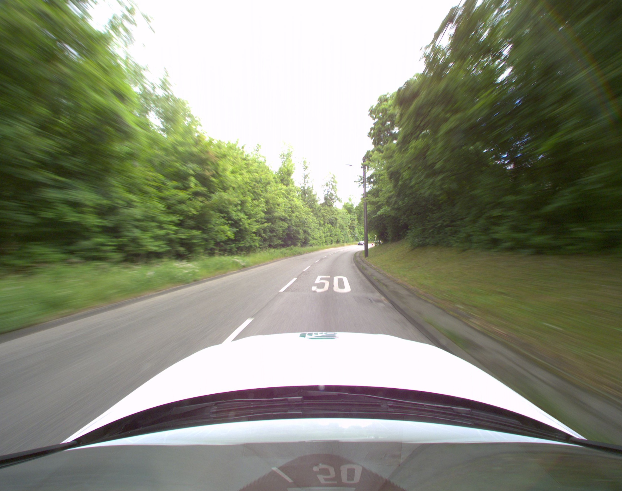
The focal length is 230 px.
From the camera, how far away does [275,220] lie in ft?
77.5

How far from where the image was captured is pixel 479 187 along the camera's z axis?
23.3 feet

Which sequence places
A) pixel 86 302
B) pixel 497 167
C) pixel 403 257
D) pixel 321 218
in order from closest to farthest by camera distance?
pixel 86 302 → pixel 497 167 → pixel 403 257 → pixel 321 218

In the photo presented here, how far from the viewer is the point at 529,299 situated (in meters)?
4.23

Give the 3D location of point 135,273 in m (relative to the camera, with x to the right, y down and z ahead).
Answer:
(-5.15, 0.83, 6.68)

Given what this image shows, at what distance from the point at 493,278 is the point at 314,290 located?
5021 mm

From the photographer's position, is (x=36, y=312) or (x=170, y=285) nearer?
(x=36, y=312)

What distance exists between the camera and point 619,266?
13.0ft

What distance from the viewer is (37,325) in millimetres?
4010

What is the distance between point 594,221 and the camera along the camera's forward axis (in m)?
4.62

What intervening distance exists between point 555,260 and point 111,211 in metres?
12.2

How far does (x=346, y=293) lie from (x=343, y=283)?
195 centimetres

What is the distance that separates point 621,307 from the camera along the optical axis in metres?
3.08

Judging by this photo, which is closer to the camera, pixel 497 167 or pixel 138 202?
pixel 497 167

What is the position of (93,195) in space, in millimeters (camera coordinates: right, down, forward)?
(-6228, -1335, 6543)

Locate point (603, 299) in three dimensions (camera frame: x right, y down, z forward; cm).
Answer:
(421, 81, 341)

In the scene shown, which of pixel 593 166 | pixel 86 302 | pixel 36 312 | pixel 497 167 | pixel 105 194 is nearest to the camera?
pixel 593 166

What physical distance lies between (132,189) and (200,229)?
5.84 m

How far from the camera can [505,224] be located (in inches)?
248

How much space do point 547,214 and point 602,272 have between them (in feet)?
5.98

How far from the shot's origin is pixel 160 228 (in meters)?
9.77

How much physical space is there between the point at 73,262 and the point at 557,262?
39.6ft

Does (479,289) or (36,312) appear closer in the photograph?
(36,312)
